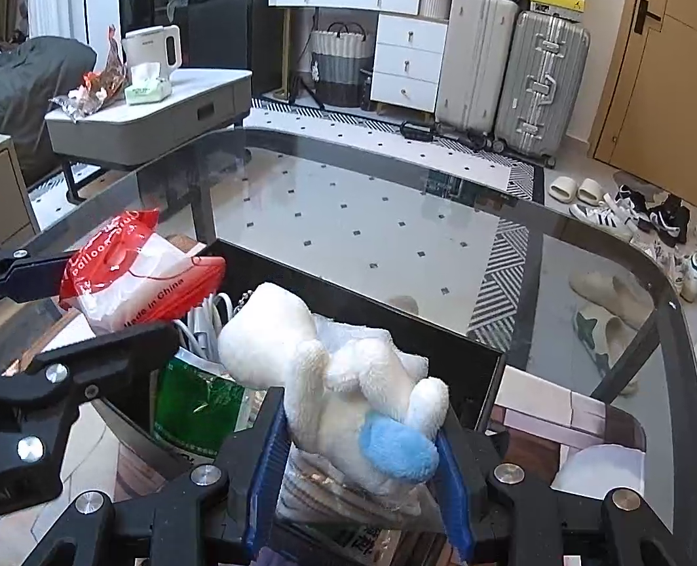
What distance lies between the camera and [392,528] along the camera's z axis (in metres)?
0.119

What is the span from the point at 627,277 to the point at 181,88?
4.285 feet

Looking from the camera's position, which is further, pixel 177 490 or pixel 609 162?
pixel 609 162

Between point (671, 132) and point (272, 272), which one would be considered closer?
point (272, 272)

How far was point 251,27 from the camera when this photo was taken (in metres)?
1.877

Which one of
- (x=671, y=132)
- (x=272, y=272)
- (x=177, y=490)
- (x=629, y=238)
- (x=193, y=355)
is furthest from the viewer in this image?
(x=671, y=132)

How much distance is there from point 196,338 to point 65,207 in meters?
1.465

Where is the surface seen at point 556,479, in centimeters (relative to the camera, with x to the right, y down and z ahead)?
(12.8, 12.0, 20.2)

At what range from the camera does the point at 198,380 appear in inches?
6.93

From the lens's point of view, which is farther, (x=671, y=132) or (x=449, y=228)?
(x=671, y=132)

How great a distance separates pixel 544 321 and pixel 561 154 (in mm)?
2034

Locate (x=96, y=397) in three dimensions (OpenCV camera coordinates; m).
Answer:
(-0.080, 0.035, 0.105)

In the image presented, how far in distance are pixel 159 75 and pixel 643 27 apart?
7.570 feet

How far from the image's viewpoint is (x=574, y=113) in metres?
1.902

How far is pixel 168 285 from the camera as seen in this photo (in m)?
0.134

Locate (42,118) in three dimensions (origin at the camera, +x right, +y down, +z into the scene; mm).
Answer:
(-1339, -737, 1275)

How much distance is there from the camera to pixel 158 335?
127mm

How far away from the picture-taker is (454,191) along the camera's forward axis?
49.4 cm

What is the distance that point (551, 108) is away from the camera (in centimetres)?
154.7

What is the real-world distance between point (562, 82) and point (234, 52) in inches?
68.91

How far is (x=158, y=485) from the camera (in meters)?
0.184

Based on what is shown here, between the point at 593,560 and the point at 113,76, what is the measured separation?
1509 millimetres

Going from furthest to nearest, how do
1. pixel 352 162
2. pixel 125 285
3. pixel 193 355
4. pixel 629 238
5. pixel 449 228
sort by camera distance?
1. pixel 629 238
2. pixel 352 162
3. pixel 449 228
4. pixel 193 355
5. pixel 125 285
